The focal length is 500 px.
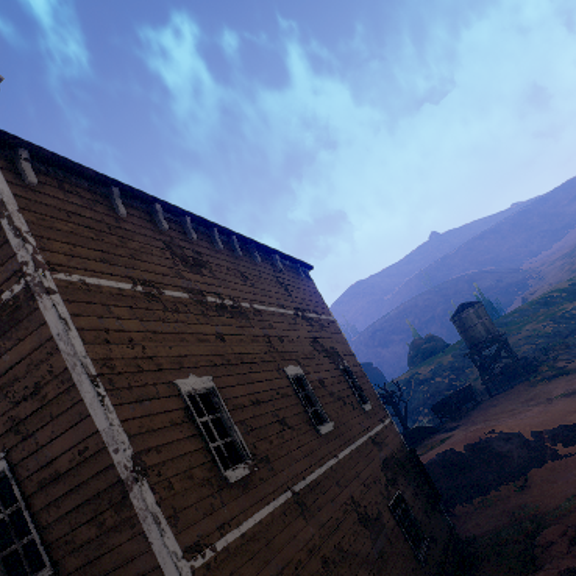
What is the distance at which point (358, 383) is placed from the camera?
15.4 meters

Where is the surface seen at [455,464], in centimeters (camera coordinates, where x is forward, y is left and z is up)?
(2122, -757, -799)

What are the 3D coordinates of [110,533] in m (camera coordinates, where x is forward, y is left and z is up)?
(5.85, 2.05, -2.87)

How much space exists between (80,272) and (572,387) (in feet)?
88.1

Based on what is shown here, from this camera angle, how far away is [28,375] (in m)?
6.51

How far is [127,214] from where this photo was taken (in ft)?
31.1

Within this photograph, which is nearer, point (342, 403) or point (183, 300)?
point (183, 300)

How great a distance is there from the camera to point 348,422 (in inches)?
503

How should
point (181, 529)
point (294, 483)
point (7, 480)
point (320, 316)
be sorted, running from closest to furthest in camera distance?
point (181, 529)
point (294, 483)
point (7, 480)
point (320, 316)

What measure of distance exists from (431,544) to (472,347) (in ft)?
76.4

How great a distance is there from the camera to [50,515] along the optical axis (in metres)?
6.19

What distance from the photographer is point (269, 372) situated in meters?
10.5

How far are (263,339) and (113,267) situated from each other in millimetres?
4086

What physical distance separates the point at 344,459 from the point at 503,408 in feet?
69.2

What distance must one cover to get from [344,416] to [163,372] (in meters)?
6.57

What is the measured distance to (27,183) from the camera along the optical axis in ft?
24.8

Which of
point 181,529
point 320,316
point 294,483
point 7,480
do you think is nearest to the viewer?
point 181,529

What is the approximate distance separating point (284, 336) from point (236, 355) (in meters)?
2.88

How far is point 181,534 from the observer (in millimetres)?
5833

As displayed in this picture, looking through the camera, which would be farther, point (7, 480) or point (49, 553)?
point (7, 480)

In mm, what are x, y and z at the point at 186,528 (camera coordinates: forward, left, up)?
(5938, 1208, -2908)

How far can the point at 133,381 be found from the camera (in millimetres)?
6805

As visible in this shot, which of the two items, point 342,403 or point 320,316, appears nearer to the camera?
point 342,403
